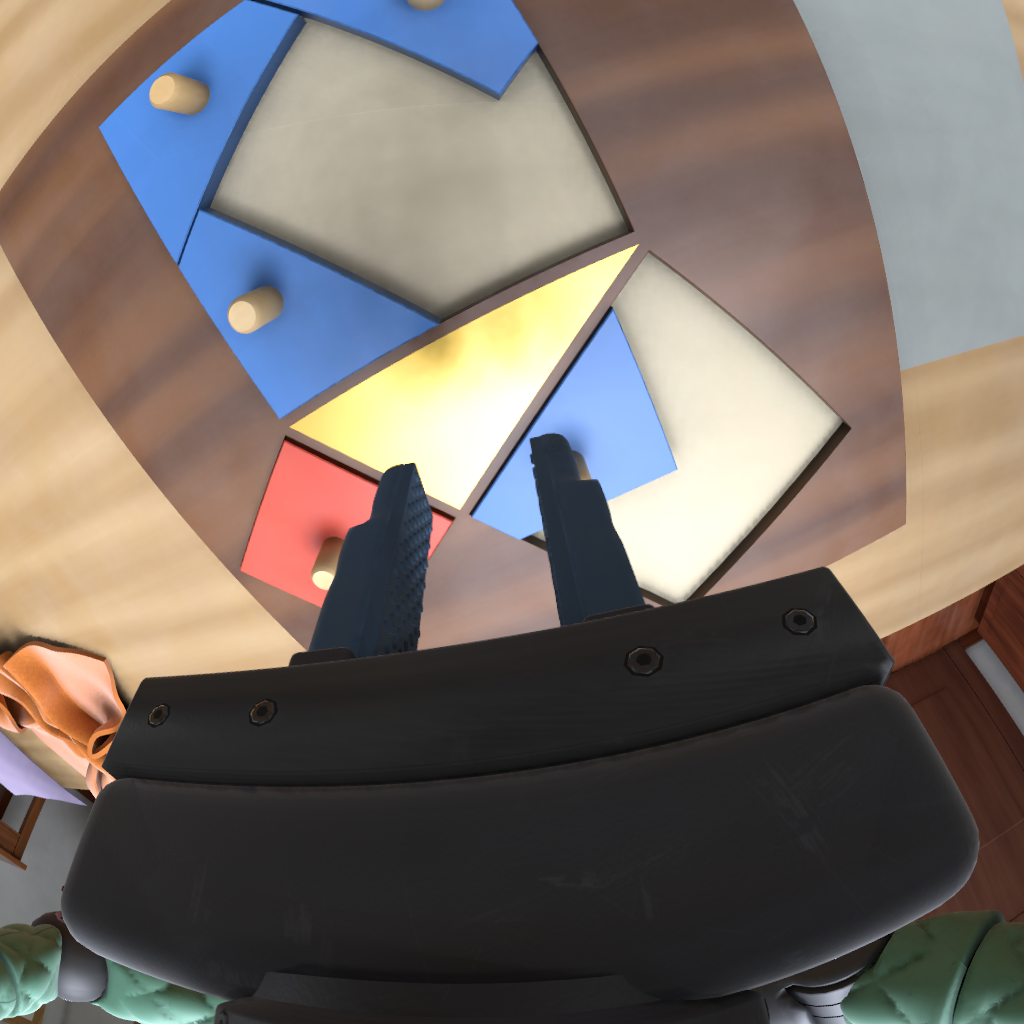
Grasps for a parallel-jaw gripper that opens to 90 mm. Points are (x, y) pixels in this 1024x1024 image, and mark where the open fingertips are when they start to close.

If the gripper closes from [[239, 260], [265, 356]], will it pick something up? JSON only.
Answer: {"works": true}

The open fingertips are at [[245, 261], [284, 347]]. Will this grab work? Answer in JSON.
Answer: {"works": true}

